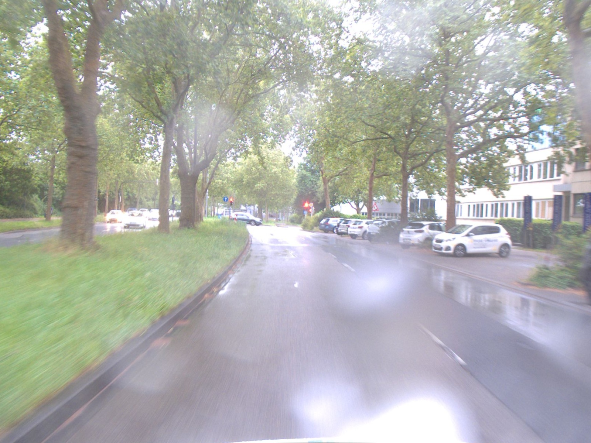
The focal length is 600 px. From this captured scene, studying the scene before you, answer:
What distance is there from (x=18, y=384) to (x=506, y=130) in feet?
107

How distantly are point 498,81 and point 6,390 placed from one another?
23576 mm

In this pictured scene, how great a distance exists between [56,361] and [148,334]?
6.21 feet

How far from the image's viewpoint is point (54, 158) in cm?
5216

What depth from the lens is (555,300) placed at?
11.9 metres

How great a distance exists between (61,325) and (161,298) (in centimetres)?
263

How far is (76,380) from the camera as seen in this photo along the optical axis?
5.00 meters

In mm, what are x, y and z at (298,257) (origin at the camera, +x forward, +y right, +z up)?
(21502, 110, -1217)

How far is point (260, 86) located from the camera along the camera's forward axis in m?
38.5

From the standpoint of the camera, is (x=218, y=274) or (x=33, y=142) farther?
(x=33, y=142)

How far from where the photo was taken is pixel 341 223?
50.7m

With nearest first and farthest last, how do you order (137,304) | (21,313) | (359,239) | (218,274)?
(21,313) < (137,304) < (218,274) < (359,239)

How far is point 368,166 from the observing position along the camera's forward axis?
52370 millimetres

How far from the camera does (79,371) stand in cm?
525

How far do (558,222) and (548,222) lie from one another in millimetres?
2902

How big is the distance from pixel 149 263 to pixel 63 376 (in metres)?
6.93

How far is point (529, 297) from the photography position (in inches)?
469

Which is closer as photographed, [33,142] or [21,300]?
[21,300]

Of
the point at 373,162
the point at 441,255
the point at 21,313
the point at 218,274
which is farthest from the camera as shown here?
the point at 373,162

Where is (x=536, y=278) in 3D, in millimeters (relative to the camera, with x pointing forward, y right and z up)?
(14555, 5980, -1353)

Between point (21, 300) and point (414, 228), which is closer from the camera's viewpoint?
point (21, 300)

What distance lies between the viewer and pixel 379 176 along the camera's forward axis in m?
53.9

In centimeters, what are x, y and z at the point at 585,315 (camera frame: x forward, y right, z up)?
(1001, 497, -154)
